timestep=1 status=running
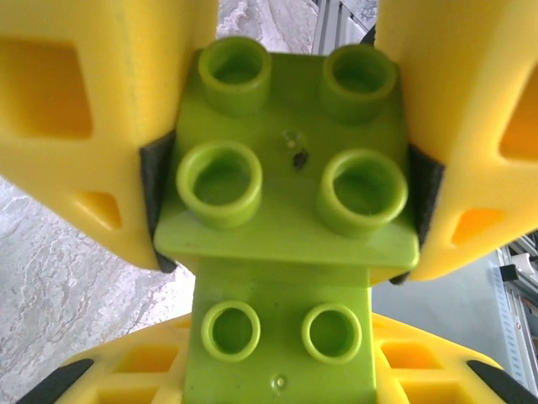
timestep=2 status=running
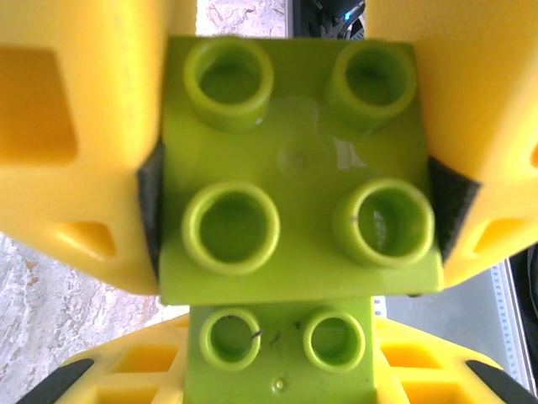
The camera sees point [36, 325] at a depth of 152 millimeters.
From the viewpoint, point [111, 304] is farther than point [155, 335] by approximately 103 millimeters.
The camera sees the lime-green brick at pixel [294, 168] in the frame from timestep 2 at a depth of 39 millimeters.
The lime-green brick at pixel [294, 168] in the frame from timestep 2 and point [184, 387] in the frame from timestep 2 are 39 millimeters apart.
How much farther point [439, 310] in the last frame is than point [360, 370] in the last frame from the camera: 364 millimeters.
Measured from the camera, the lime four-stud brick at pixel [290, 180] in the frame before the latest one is 41 millimeters away.
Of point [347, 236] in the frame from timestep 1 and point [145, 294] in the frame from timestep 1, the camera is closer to point [347, 236] in the frame from timestep 1.
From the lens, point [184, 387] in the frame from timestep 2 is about 51 millimeters away.
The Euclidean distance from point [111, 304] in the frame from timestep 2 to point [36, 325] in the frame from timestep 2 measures 33 millimeters.
